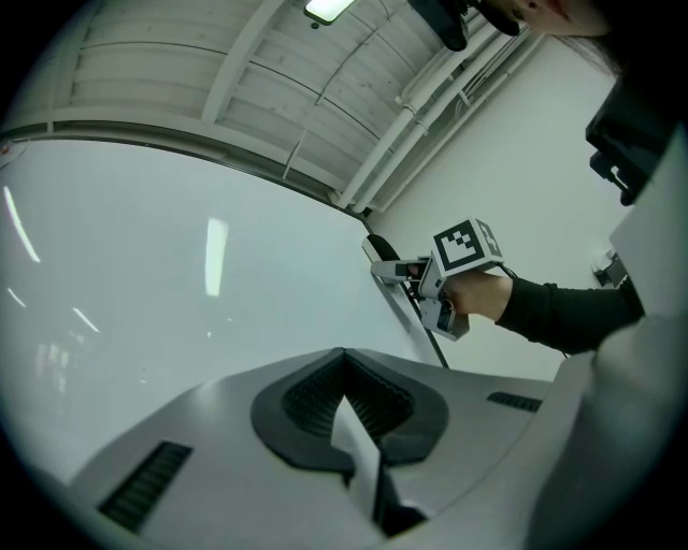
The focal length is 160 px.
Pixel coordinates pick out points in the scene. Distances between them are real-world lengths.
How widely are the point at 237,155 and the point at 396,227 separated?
5.051 feet

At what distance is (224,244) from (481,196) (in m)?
1.497

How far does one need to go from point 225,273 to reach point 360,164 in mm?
1753

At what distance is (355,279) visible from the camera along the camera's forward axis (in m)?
0.267

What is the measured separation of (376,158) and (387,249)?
1134 mm

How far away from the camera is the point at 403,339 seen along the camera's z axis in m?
0.239

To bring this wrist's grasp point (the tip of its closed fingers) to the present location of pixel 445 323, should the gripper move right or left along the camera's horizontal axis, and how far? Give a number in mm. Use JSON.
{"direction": "right", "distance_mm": 140}

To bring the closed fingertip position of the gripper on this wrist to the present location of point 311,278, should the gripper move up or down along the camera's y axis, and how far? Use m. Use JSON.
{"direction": "up", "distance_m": 0.046}

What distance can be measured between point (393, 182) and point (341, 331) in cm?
172.0

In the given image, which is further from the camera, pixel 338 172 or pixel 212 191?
pixel 338 172

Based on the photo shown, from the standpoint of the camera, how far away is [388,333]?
22.9 cm

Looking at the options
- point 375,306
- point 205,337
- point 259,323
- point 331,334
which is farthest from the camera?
point 375,306

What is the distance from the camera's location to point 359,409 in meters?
0.085

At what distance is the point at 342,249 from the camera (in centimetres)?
30.6

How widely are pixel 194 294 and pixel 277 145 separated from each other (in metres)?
1.505

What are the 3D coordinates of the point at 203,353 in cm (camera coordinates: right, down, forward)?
(-10.7, 6.2, 9.4)

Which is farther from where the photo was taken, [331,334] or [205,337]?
[331,334]

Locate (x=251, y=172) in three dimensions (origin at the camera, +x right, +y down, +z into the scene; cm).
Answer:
(-20.3, -22.0, 29.3)

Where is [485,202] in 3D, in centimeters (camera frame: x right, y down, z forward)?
(103.0, -51.7, 90.9)

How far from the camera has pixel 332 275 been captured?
0.241m

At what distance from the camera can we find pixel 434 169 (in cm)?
124.0

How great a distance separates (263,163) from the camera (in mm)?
1155

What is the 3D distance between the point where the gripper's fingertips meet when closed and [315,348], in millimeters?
64

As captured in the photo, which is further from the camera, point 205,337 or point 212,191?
point 212,191

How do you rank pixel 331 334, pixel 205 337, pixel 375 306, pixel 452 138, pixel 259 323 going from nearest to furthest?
pixel 205 337
pixel 259 323
pixel 331 334
pixel 375 306
pixel 452 138

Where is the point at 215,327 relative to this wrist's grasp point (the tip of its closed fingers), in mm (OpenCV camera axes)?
(-115, -8, 2)

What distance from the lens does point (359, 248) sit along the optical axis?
34.8 cm
